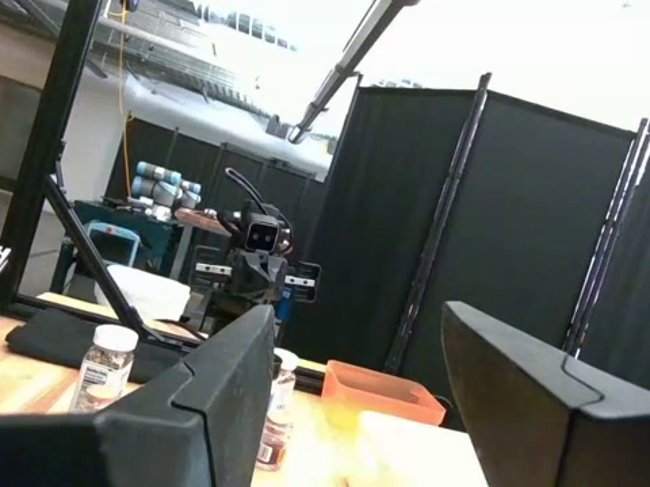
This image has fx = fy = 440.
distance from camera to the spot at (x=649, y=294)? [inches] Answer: That's 59.9 inches.
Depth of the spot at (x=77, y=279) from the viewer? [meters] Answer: Approximately 2.688 meters.
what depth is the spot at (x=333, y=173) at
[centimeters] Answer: 174.1 centimeters.
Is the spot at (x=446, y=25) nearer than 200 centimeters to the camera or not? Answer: no
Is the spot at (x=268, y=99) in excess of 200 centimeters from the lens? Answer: yes
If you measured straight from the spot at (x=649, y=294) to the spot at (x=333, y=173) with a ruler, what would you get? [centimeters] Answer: About 118.7 centimeters.
